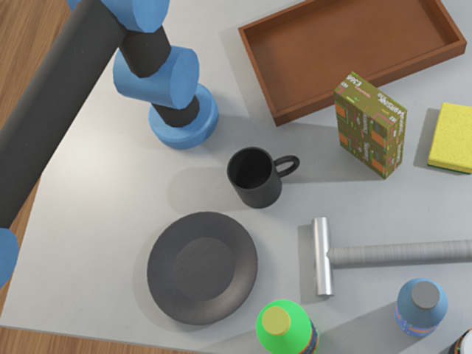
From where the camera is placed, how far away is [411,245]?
0.755 meters

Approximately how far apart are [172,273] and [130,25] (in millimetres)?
373

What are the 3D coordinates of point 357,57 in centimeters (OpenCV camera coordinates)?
(20.1, -19.8, 91.3)

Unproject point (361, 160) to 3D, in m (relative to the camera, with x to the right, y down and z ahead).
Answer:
(0.190, -0.025, 0.840)

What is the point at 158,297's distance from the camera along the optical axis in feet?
2.675

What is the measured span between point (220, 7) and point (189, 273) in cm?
50.2

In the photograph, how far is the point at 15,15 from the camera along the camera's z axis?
2.182 m

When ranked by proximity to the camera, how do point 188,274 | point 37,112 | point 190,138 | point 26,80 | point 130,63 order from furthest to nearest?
point 26,80 > point 190,138 > point 188,274 > point 130,63 > point 37,112

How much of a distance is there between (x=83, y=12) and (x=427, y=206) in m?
0.532

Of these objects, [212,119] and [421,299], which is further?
[212,119]

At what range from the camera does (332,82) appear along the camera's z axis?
0.905 meters

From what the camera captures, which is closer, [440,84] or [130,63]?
[130,63]

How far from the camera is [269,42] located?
3.167 feet

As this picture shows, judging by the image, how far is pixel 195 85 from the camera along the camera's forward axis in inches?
32.95

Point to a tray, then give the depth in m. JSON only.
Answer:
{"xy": [342, 44], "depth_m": 0.929}

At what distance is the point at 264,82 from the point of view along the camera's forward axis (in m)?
0.935

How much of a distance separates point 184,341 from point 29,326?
10.13 inches

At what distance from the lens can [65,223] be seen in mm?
920
